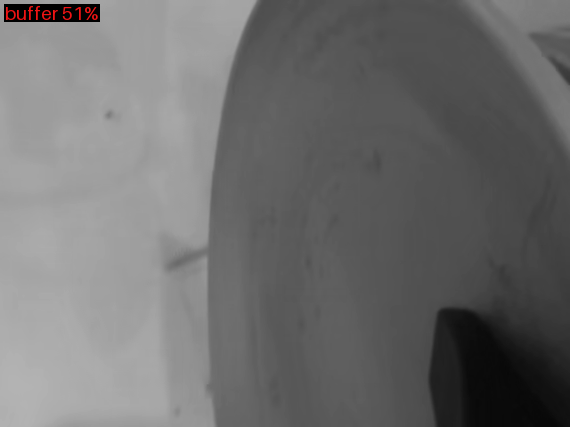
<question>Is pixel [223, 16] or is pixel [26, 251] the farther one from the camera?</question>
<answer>pixel [223, 16]</answer>
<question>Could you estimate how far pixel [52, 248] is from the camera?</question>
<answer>~35.5 cm</answer>
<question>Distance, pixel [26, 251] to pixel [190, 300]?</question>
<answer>~11.0 cm</answer>
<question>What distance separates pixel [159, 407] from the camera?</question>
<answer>~35.1 cm</answer>
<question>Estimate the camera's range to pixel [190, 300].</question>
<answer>~38.0 cm</answer>
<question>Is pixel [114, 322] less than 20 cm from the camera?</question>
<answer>no</answer>
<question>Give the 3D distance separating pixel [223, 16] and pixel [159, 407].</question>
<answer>~31.6 cm</answer>
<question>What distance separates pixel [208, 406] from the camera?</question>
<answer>~36.3 cm</answer>
